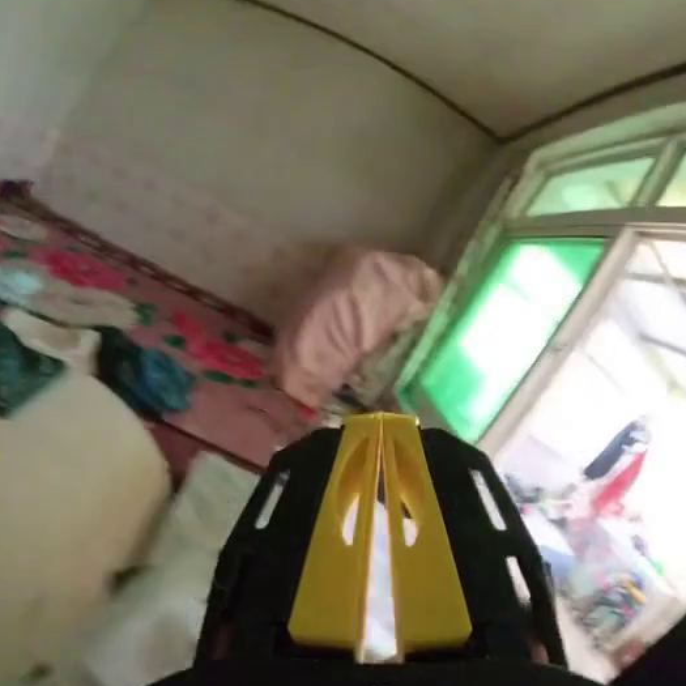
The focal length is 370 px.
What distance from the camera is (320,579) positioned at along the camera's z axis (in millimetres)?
60

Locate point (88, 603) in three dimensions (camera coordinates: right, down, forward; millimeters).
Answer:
(-388, 350, 371)

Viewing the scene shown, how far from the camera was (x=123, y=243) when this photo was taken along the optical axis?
6.646 feet

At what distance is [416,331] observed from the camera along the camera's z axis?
1.538 metres

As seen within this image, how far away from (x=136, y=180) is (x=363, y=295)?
5.309ft

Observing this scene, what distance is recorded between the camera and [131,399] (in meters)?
0.826

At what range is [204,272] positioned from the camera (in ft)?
6.921

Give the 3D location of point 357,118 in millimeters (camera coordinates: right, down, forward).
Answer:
(58, -1304, 1952)

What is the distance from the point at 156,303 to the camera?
5.225 ft

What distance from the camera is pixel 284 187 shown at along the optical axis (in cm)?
203.1

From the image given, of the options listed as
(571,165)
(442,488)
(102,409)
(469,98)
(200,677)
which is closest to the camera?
(200,677)

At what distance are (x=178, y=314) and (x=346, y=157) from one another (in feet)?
4.108

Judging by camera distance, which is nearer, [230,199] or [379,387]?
[379,387]

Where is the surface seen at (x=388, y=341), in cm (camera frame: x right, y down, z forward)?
(19.3, -0.9, 155.7)

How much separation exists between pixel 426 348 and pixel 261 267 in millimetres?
1105

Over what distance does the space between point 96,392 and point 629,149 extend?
1881mm

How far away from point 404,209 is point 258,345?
1.152 meters

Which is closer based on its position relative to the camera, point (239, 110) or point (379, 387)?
point (379, 387)

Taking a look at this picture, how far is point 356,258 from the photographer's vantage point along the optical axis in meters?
1.538

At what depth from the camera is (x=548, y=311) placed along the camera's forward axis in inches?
47.91

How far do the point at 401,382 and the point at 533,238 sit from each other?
2.746 feet

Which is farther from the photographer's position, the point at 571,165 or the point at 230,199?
the point at 230,199

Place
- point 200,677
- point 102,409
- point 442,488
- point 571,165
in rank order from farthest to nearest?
point 571,165, point 102,409, point 442,488, point 200,677
